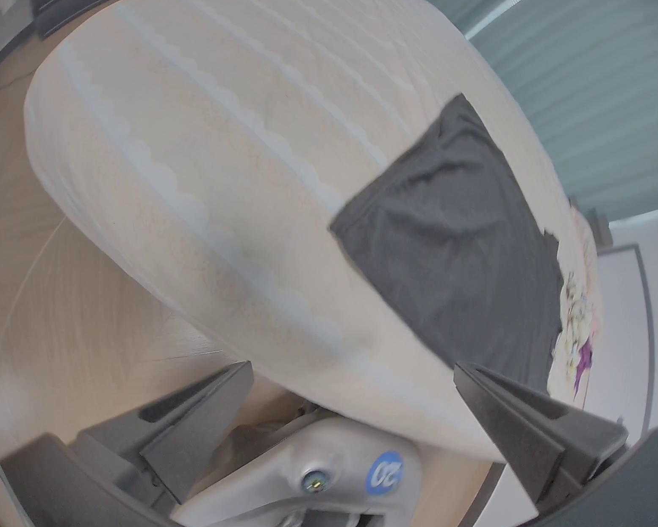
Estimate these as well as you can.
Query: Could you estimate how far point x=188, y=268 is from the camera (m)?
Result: 0.117m
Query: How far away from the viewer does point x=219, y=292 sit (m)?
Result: 0.122m
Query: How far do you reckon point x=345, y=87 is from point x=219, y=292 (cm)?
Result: 23.1cm
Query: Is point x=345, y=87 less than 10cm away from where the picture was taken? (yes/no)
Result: no
